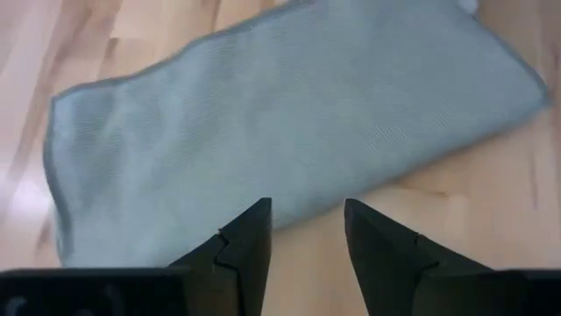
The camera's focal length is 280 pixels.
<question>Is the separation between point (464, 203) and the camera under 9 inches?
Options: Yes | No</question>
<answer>Yes</answer>
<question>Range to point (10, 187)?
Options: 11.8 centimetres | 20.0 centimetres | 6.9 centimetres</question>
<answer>20.0 centimetres</answer>
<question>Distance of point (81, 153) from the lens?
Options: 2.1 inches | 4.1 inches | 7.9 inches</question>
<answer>7.9 inches</answer>
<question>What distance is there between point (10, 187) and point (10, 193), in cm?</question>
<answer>0.5 centimetres</answer>
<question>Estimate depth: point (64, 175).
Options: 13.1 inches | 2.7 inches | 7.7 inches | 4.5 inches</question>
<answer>7.7 inches</answer>
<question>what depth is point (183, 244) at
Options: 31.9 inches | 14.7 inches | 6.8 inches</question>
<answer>6.8 inches</answer>
